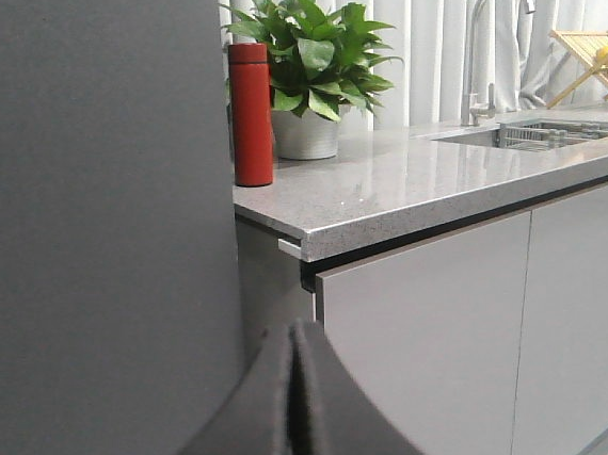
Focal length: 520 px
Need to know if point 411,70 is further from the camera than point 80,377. Yes.
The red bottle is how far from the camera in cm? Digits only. 90
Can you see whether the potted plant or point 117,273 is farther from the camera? potted plant
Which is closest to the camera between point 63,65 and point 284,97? point 63,65
